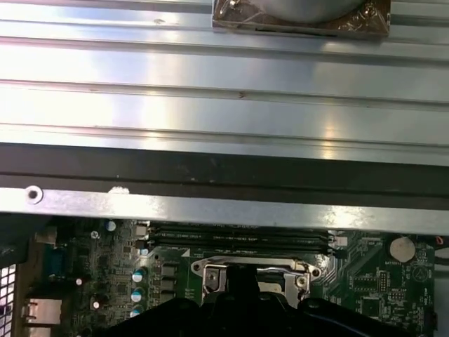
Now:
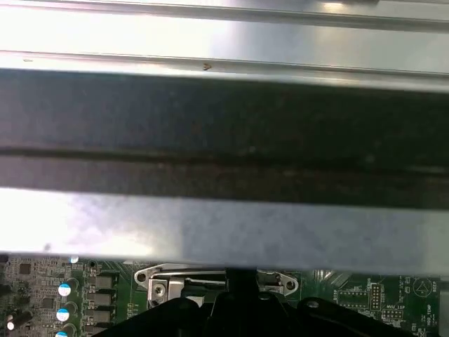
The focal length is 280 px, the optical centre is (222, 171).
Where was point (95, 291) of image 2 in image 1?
[159, 278]
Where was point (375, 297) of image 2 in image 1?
[383, 282]
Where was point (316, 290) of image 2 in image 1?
[335, 276]
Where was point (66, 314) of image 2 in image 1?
[139, 296]
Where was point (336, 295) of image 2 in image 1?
[351, 281]
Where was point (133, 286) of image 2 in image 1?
[190, 274]
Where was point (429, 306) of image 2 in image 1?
[425, 289]
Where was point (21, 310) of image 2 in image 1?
[100, 294]
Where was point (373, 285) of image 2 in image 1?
[381, 272]
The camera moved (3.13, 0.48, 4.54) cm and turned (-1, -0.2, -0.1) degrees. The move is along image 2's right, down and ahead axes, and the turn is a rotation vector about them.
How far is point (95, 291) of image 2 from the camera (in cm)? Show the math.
In image 1: (159, 278)
Lens distortion: small
Without the rotation = (159, 278) rotated by (1, 0.2, 0.1) degrees = (160, 272)
Parallax in x = 160 - 95 = 65 px
Pixels from centre = 160 - 222 = -62 px
Depth = (focal length × move right - pixels from centre × move ahead) / parallax = (280 × 3.13 - (-62) × 4.54) / 65 = (876.4 - (-281.48)) / 65 = 1157.88 / 65 = 17.8 cm
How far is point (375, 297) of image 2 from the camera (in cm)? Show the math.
In image 1: (383, 282)
Lens distortion: small
Without the rotation = (383, 282) rotated by (1, 0.2, 0.1) degrees = (383, 277)
Parallax in y = 277 - 297 = -20 px
Pixels from centre = 277 - 171 = 106 px
Depth = (focal length × move down - pixels from centre × move ahead) / parallax = (280 × 0.48 - 106 × 4.54) / (-20) = (134.4 - 481.24) / (-20) = -346.84 / (-20) = 17.3 cm
